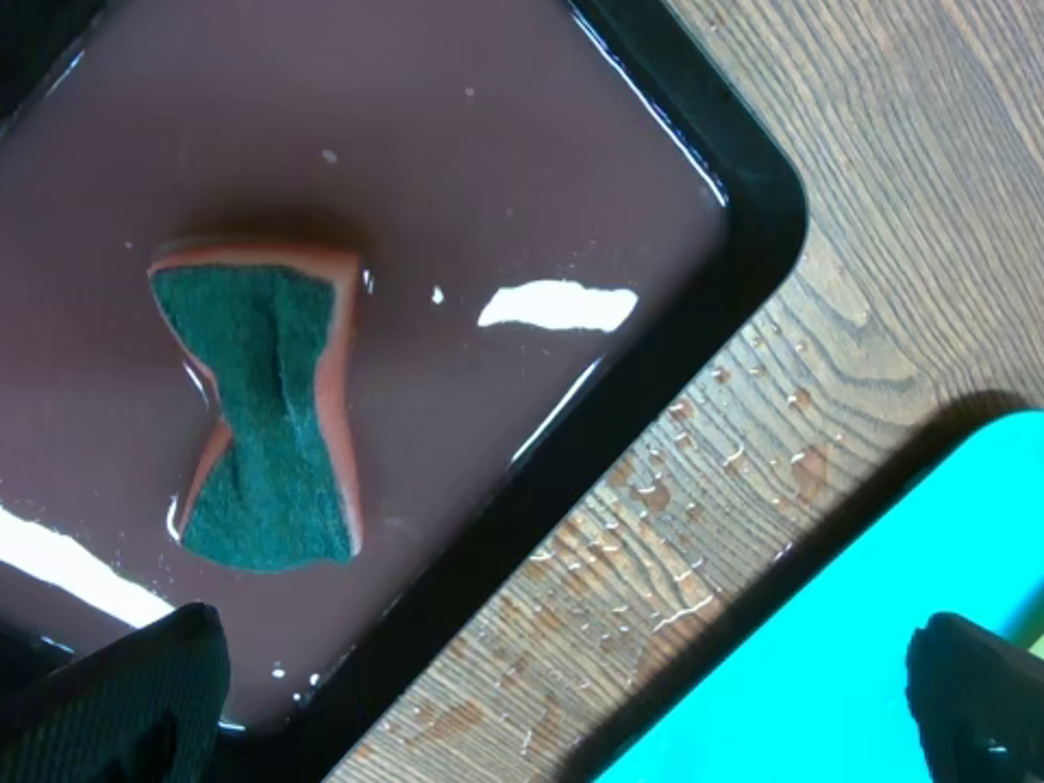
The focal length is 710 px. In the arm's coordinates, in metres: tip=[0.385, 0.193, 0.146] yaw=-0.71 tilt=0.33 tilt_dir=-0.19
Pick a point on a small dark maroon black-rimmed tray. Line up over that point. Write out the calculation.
Small dark maroon black-rimmed tray: pixel (744, 196)
Spot straight below the gripper: (438, 371)
Offset right in the picture: about 0.101 m
Offset up in the picture: about 0.055 m
Picture right, in the arm's axes = (cos(yaw), sin(yaw)) = (cos(-0.71), sin(-0.71)) = (0.758, -0.652)
Picture up, in the arm's axes = (-sin(yaw), cos(yaw)) = (0.652, 0.758)
Move = offset right * picture right + offset up * picture up = 0.101 * (0.758, -0.652) + 0.055 * (0.652, 0.758) = (0.112, -0.024) m
New position = tip + move = (0.385, 0.193) + (0.112, -0.024) = (0.497, 0.169) m
Distance to move = sqrt(0.112^2 + (-0.024)^2) = 0.115 m
Lined up to begin with (within 0.02 m)? 0.115 >= 0.02, so no
